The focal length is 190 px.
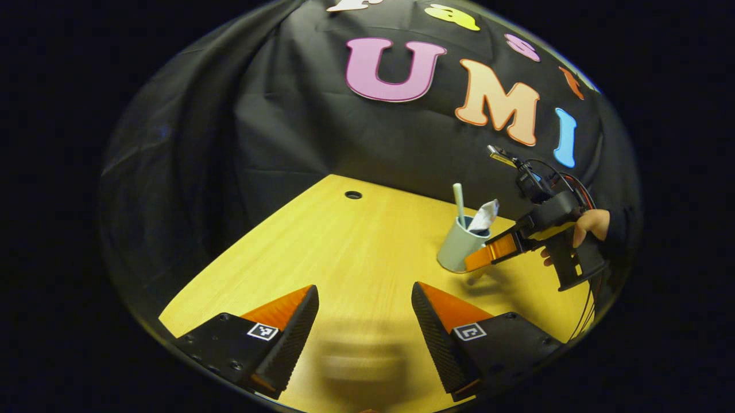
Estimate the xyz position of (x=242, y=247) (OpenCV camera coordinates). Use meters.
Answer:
(-0.232, 0.079, 0.277)

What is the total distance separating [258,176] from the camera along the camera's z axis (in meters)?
0.609

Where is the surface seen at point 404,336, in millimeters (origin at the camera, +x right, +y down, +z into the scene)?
(51, 198, 191)

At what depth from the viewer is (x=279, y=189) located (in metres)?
0.646

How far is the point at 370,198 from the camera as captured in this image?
55.6 centimetres

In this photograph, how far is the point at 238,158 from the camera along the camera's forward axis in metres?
0.557

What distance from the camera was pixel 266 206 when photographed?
693mm

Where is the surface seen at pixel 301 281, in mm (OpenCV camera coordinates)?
(-101, 126, 251)

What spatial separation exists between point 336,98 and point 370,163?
0.275m

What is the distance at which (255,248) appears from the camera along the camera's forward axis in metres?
0.286

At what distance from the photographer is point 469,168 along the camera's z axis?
1.781 ft

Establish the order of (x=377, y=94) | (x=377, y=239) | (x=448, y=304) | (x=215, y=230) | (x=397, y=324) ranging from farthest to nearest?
(x=215, y=230) → (x=377, y=94) → (x=377, y=239) → (x=397, y=324) → (x=448, y=304)

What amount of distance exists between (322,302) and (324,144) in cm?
53.7

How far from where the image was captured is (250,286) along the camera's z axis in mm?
213

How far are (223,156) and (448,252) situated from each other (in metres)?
0.758

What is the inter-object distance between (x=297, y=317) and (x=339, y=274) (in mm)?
199

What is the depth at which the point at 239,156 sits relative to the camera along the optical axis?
555 millimetres

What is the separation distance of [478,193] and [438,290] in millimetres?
595

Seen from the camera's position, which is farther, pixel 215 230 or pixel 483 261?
pixel 215 230

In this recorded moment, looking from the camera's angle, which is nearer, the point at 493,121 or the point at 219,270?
the point at 219,270

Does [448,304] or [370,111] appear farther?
[370,111]

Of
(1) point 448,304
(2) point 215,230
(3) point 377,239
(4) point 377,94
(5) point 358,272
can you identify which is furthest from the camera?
(2) point 215,230

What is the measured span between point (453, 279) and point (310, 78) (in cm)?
73.7
